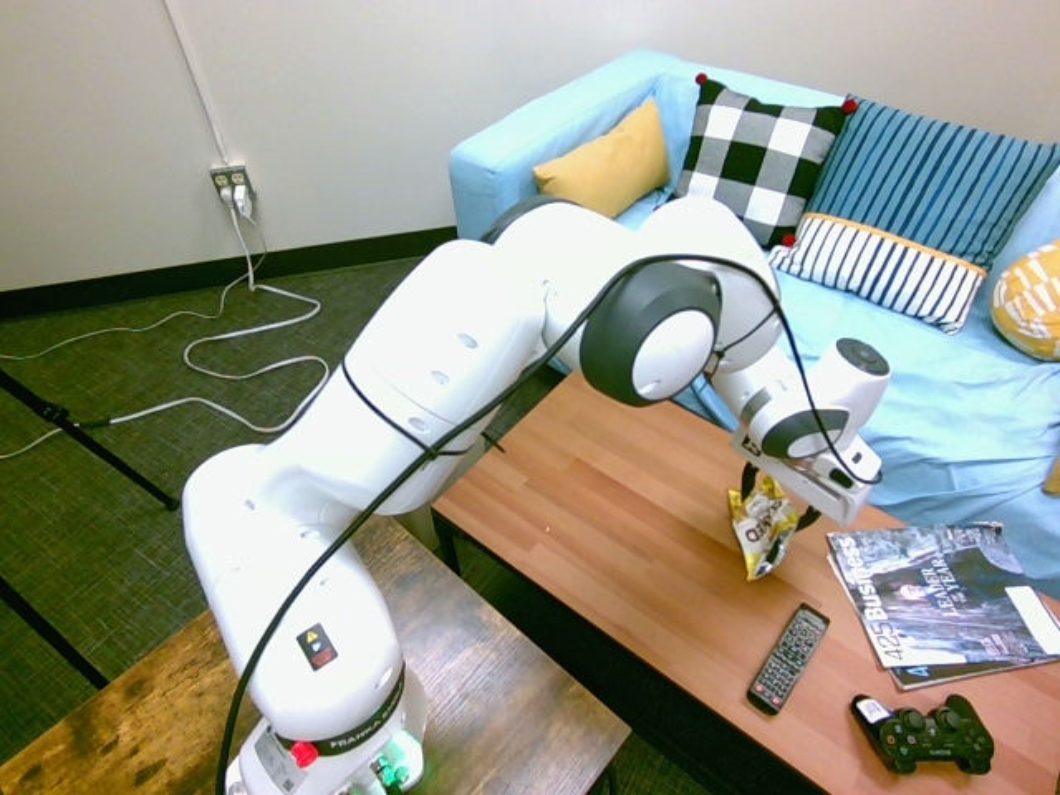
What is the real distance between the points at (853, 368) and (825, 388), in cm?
3.8
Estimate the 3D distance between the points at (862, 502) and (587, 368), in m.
0.575
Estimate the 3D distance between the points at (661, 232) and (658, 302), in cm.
12.4
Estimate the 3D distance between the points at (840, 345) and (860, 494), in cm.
21.2
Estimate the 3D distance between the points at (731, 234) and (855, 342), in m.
0.357
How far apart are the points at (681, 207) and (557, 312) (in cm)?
15.1
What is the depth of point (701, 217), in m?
0.512
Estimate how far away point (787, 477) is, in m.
0.922
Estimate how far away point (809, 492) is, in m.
0.905
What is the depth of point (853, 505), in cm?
85.0
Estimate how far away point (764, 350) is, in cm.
59.0
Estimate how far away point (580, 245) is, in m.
0.469
